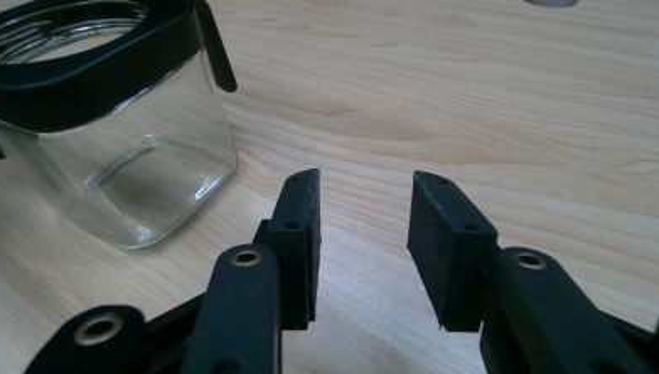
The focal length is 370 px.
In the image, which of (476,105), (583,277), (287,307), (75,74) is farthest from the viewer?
(476,105)

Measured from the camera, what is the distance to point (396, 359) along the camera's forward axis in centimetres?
12.6

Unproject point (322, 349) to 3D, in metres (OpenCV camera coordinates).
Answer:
(-0.002, 0.058, 0.130)

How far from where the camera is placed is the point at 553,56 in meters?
0.259

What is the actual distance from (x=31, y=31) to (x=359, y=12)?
0.253 meters

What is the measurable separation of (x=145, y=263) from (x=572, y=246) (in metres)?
0.182

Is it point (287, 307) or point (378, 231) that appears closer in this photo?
point (287, 307)

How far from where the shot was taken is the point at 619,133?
198 millimetres

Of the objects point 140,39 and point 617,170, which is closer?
point 140,39

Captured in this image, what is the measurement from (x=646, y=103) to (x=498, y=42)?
107mm

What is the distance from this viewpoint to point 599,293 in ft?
0.448

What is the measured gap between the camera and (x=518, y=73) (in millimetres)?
247

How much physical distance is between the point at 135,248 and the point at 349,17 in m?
0.262

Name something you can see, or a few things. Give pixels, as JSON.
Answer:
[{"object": "jar", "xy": [123, 170]}]

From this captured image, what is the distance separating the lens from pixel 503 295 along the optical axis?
0.065 m

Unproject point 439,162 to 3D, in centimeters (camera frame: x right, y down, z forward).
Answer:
(5.8, -1.3, 19.1)

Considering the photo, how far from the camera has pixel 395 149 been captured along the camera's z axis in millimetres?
200

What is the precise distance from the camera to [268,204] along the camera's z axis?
0.179 meters
